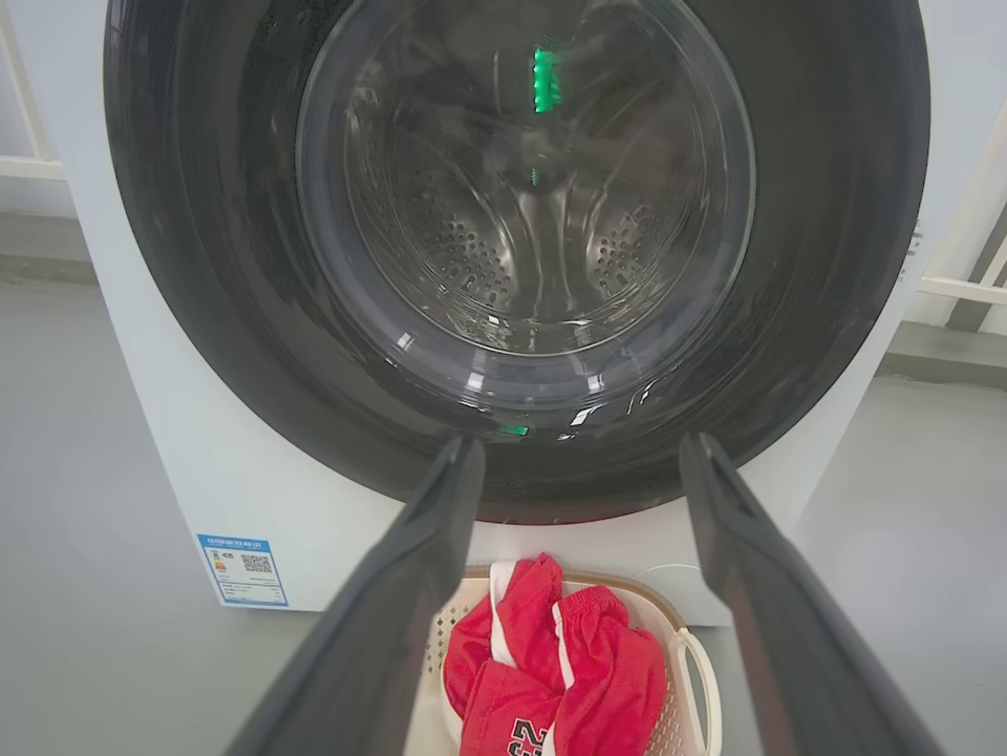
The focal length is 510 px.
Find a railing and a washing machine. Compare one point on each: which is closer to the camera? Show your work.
Railing: pixel (27, 164), depth ≈ 94.1 cm
Washing machine: pixel (344, 255), depth ≈ 38.7 cm
Depths: 38.7 < 94.1
Closer to the camera: washing machine
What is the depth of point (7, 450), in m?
0.718
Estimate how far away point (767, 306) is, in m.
0.361
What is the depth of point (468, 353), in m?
0.442
